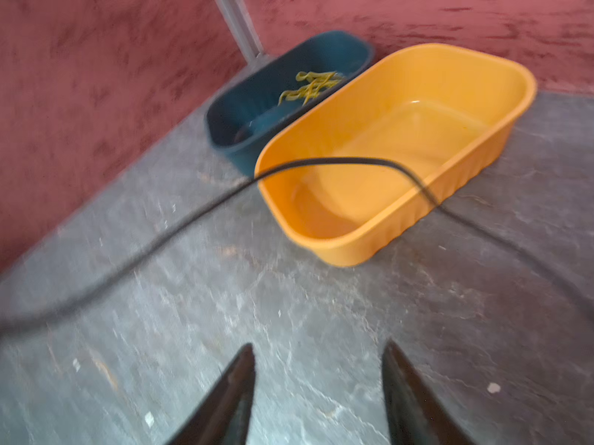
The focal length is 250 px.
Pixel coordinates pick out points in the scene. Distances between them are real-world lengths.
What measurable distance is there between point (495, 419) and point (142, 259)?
41.7cm

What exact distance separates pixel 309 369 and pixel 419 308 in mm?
101

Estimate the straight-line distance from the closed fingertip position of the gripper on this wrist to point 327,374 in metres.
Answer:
0.127

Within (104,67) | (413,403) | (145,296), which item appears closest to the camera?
(413,403)

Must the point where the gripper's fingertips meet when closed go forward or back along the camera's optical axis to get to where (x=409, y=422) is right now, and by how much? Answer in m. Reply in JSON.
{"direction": "back", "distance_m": 0.026}

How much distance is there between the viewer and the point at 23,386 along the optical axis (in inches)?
13.14

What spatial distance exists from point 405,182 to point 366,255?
0.096 meters

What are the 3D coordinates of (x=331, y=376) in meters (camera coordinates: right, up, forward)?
(0.028, -0.114, 0.201)

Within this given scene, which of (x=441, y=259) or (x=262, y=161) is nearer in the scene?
(x=441, y=259)

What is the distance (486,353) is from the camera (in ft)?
0.549

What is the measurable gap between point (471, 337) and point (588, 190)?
0.155m

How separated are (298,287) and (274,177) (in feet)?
0.382

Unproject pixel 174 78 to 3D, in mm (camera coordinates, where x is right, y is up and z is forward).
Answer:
(-283, 314, 597)

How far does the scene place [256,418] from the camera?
0.208 m

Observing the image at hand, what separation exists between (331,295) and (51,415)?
1.077 ft

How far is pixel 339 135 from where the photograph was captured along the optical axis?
313 millimetres

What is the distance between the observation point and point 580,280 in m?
0.165

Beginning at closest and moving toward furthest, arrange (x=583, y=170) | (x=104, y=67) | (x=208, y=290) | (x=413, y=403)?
(x=413, y=403) → (x=583, y=170) → (x=208, y=290) → (x=104, y=67)

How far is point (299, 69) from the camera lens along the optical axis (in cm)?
41.3

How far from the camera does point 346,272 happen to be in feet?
0.788

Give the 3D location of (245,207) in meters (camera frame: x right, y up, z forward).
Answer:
(-0.068, 0.019, 0.347)

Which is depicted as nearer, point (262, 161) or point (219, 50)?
point (262, 161)

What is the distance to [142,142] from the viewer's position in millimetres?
613

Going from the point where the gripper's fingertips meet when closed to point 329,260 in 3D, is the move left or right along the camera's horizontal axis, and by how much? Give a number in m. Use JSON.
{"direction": "right", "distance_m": 0.024}

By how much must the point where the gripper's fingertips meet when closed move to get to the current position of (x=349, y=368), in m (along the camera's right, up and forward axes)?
(0.036, -0.060, 0.102)

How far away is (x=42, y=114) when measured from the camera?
0.497 m

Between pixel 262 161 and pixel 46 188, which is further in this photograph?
pixel 46 188
